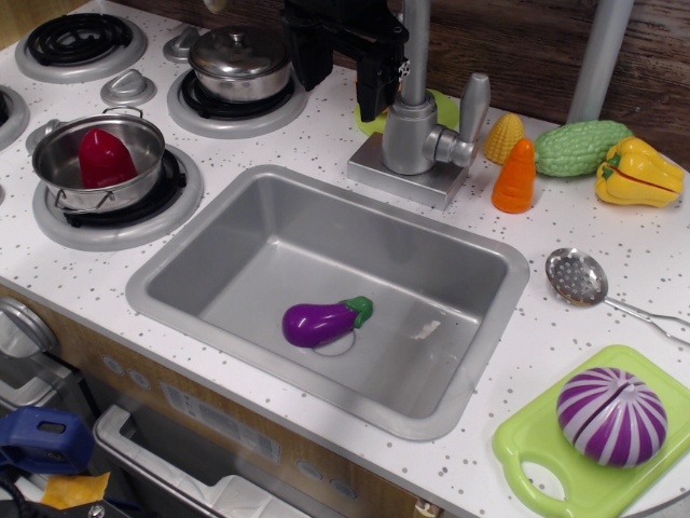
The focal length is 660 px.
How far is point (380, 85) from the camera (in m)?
0.396
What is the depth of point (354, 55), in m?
0.403
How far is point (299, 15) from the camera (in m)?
0.416
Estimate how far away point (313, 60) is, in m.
0.441
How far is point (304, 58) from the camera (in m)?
0.433
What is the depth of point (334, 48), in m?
0.412
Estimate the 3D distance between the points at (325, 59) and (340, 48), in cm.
4.3
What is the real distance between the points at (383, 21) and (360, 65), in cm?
2.8
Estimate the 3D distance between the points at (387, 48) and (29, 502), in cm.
29.3
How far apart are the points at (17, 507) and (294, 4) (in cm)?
32.0
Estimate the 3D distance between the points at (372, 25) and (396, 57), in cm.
2.3
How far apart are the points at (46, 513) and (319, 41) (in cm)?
30.5
